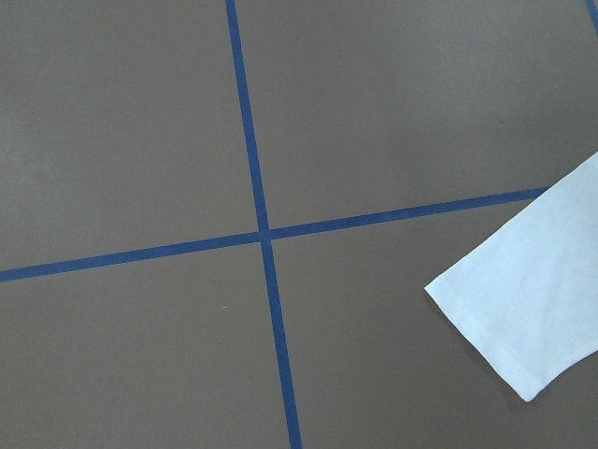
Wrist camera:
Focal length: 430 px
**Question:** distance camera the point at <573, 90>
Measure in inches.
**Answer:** 18.0

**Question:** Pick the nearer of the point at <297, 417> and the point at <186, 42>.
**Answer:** point at <297, 417>

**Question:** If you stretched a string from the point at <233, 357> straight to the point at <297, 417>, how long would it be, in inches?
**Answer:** 3.0

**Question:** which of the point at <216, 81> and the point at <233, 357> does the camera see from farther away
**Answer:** point at <216, 81>

